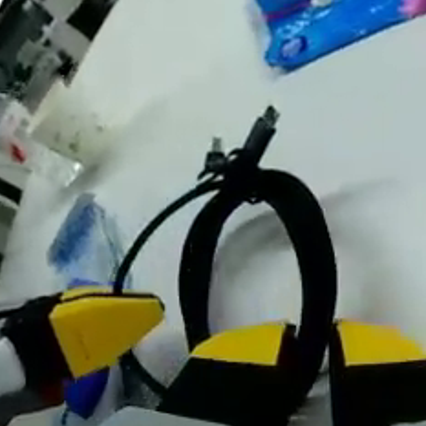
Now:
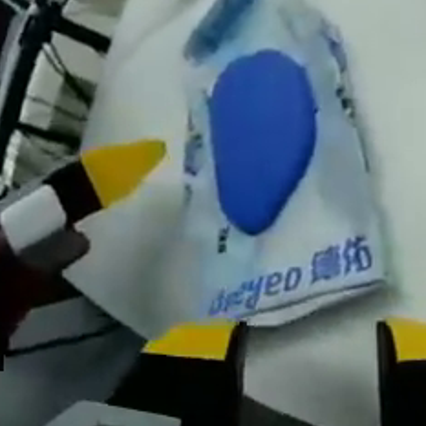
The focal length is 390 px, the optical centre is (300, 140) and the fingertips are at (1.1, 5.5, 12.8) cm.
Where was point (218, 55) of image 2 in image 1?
[69, 269]
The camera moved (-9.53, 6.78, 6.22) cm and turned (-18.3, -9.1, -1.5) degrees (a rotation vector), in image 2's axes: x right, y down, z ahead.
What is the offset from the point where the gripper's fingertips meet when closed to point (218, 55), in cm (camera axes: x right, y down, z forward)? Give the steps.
In image 1: (69, 269)
Lens distortion: too large to triangulate
Depth by eye: about 26.4 cm
Right of the camera: about -5.8 cm
Down from the camera: about -5.9 cm
From the fingertips = (right, down, depth) - fingertips = (-5.8, -5.9, 26.4) - (1.1, 5.5, 12.8) = (-6.9, -11.4, 13.6) cm
Between the fingers? no
